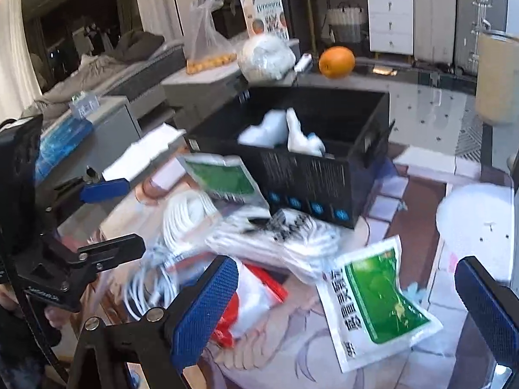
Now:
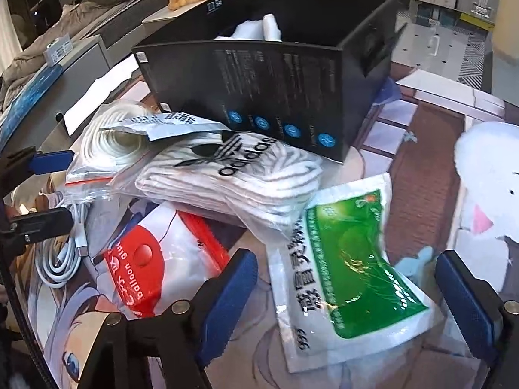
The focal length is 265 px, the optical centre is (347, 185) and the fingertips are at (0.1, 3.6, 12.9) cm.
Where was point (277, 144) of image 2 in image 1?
[309, 218]
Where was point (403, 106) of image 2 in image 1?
[397, 182]
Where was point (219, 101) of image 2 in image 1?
[262, 185]
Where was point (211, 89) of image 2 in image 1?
[256, 177]
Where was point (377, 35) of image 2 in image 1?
[375, 132]
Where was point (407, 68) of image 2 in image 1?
[401, 147]
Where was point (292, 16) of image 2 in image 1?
[309, 109]
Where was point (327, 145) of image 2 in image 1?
[342, 218]
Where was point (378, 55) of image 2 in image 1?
[376, 149]
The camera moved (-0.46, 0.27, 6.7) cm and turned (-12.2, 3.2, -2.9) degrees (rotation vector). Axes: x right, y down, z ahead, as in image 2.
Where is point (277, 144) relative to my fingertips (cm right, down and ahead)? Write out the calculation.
Same point in image 1: (309, 218)
Lens distortion: too large to triangulate
Estimated depth ≈ 13.5 cm
Right of the camera ≈ -3.7 cm
Down from the camera ≈ -2.2 cm
From the fingertips = (right, down, depth) − fingertips = (-3.7, -2.2, 13.5) − (0.1, 3.6, 12.9) = (-3.8, -5.8, 0.6) cm
Between the fingers? no
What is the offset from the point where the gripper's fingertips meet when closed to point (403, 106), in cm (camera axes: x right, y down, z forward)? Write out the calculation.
Same point in image 1: (397, 182)
Lens distortion: too large to triangulate
Estimated depth ≈ 19.0 cm
Right of the camera ≈ 4.2 cm
Down from the camera ≈ -6.0 cm
From the fingertips = (right, down, depth) − fingertips = (4.2, -6.0, 19.0) − (0.1, 3.6, 12.9) = (4.1, -9.6, 6.1) cm
Between the fingers? no
